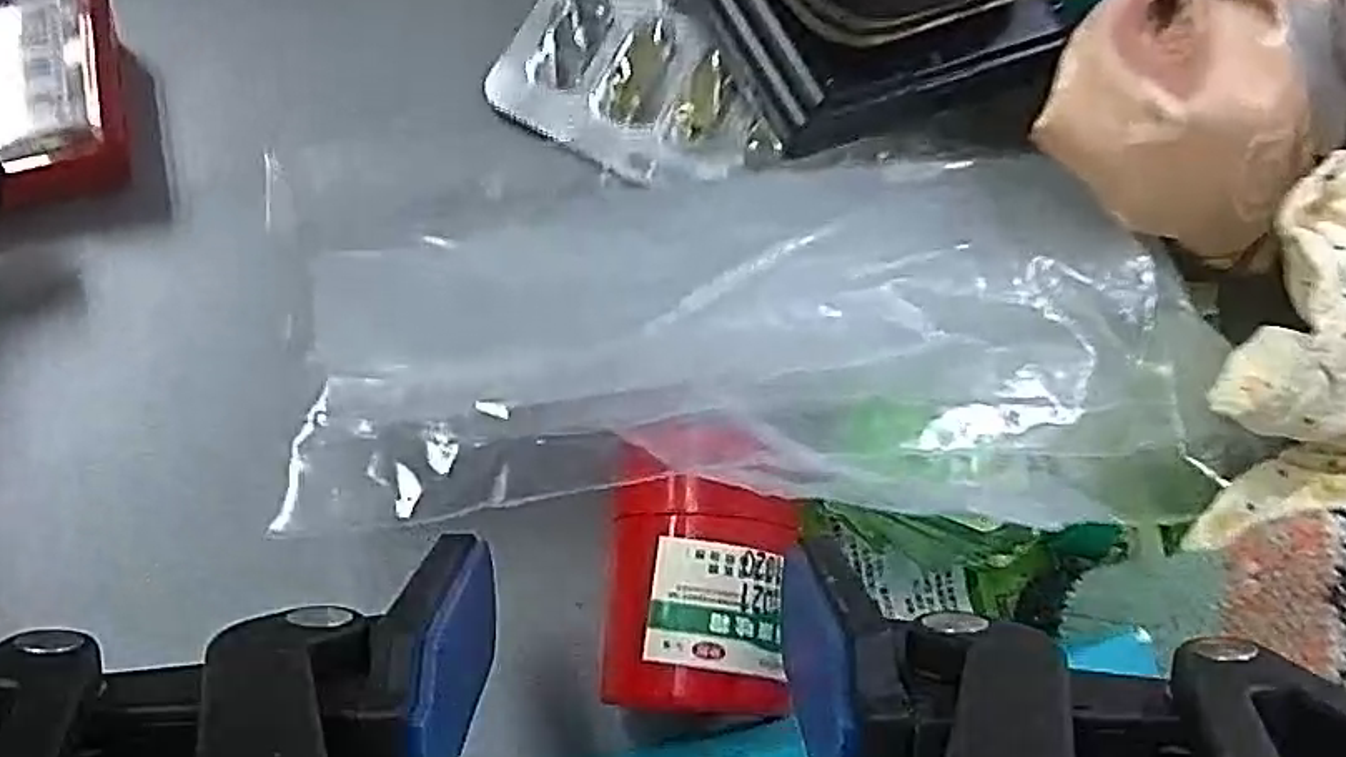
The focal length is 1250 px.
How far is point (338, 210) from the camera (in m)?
0.21
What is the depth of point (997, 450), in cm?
18.4
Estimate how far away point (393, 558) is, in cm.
19.2
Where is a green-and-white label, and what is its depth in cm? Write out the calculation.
Location: (716, 609)
Edges: (711, 669), (729, 544)
Apparent size = √((729 − 711)² + (669 − 544)²) = 126 px
Real size ≈ 1.8 cm
Depth = focal length × real size ÷ apparent size = 1250 × 1.8 ÷ 126 = 17.9 cm
